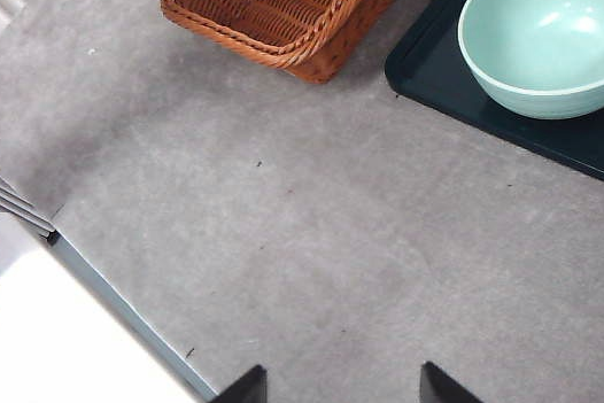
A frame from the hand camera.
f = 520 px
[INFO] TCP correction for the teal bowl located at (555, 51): 15 centimeters right and 7 centimeters up
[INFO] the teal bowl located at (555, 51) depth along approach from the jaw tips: 28 centimeters
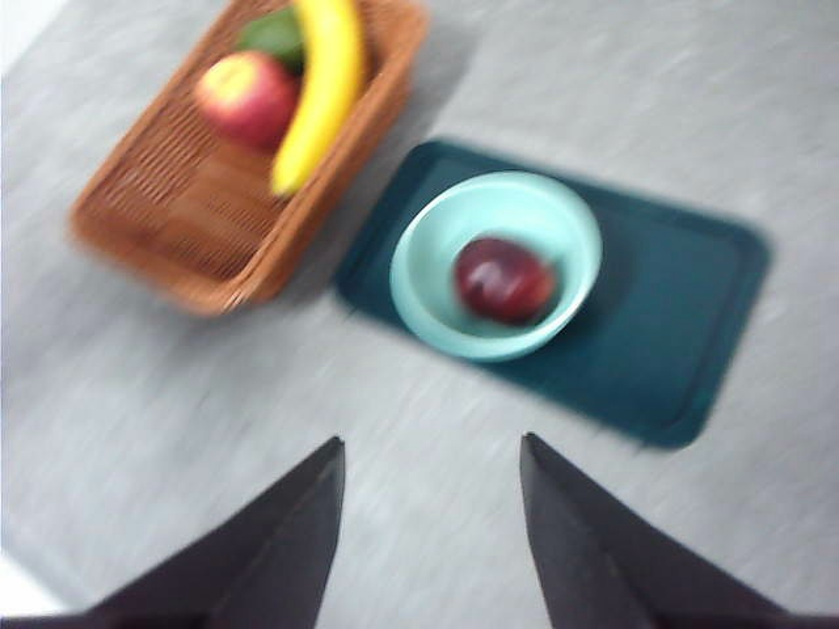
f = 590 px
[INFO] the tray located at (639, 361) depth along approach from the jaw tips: 22 centimeters
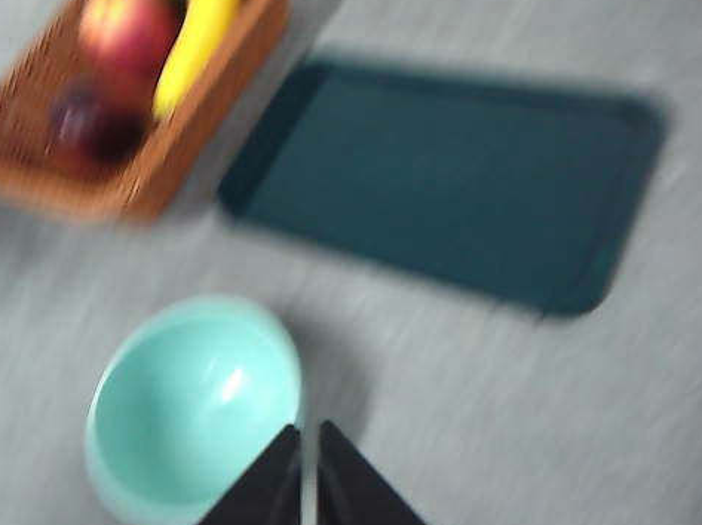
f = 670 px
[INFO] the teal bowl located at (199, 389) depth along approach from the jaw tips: 25 centimeters
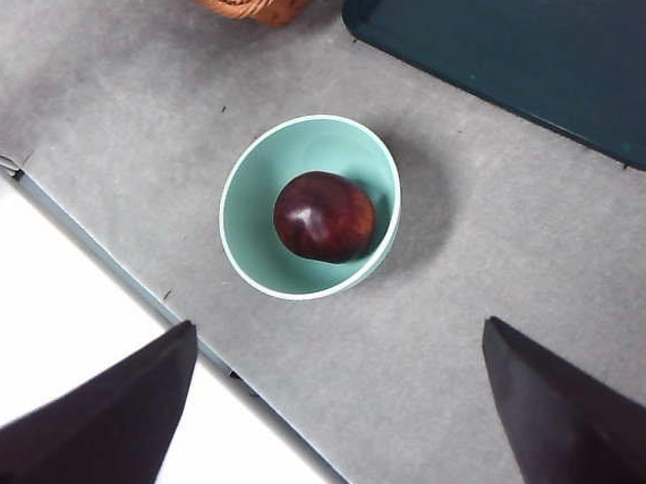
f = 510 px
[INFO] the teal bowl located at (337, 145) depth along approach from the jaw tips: 24 centimeters
